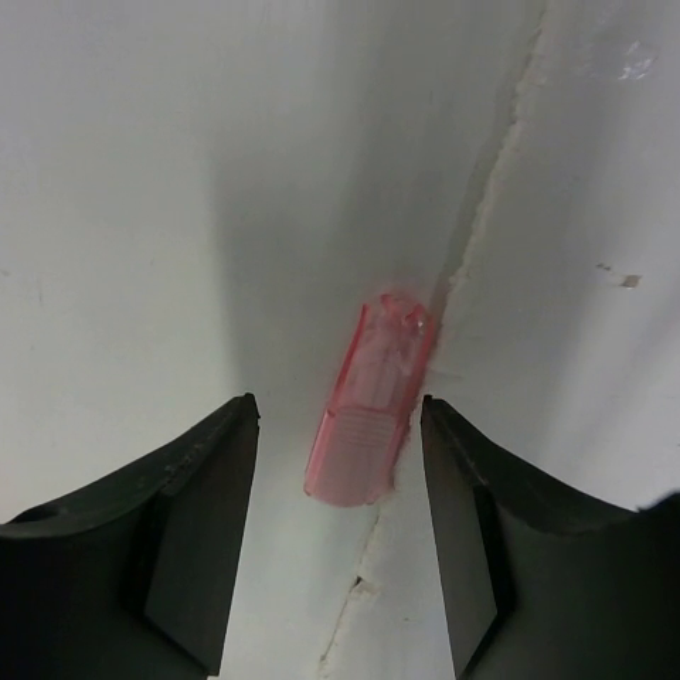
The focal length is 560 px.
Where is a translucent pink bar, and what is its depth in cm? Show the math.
Pixel: (361, 432)
Endpoints: (334, 390), (410, 412)
Apparent span = sqrt((410 - 334)**2 + (412 - 390)**2) = 79 px
Actual span ~ 2.5 cm
Depth = focal length * actual span / apparent span = 560 * 2.5 / 79 = 17.7 cm
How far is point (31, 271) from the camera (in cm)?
15.1
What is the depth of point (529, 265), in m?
0.145
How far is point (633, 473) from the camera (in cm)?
19.2
